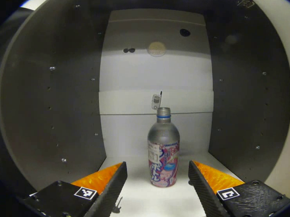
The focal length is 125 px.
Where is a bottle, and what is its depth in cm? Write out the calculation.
Pixel: (163, 150)
Edge pixels: (147, 147), (179, 147)
Size in the image = 179 - 147 = 32 px
Physical size ~ 5.6 cm
Depth = focal length * physical size / size in the image = 125 * 5.6 / 32 = 21.9 cm
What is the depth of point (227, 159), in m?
0.265
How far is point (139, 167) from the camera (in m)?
0.304
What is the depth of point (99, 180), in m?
0.089
